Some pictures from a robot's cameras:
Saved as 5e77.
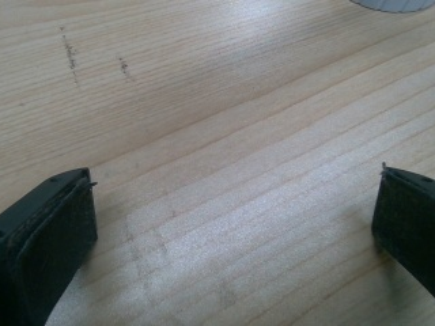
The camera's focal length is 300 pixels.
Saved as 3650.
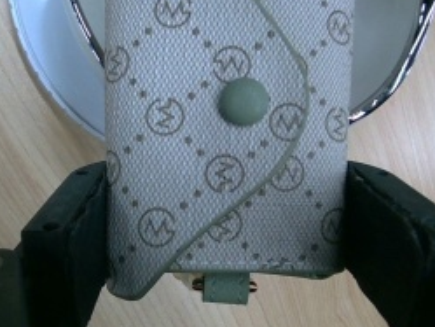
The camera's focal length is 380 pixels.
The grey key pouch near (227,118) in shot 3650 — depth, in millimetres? About 83 mm.
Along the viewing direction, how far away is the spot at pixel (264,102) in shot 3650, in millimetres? About 83 mm.
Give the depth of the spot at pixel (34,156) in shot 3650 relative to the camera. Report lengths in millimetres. About 180 mm.
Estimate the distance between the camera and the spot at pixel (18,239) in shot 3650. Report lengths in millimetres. About 180 mm.
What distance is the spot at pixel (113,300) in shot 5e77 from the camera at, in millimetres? About 88 mm.
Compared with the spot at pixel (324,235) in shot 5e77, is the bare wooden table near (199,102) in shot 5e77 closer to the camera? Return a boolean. False
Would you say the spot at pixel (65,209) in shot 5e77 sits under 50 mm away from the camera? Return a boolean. False
